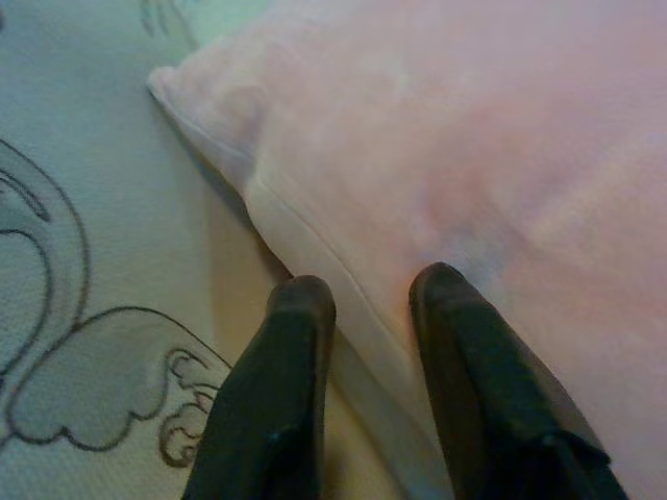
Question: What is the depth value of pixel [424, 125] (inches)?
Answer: I'd estimate 4.8in.

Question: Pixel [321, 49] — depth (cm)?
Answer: Maybe 16.5cm.

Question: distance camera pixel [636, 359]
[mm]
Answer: It's about 82mm away.

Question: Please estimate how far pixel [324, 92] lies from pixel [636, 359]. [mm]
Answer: That's roughly 122mm.

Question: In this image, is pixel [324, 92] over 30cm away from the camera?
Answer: nope

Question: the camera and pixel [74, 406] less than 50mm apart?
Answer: nope

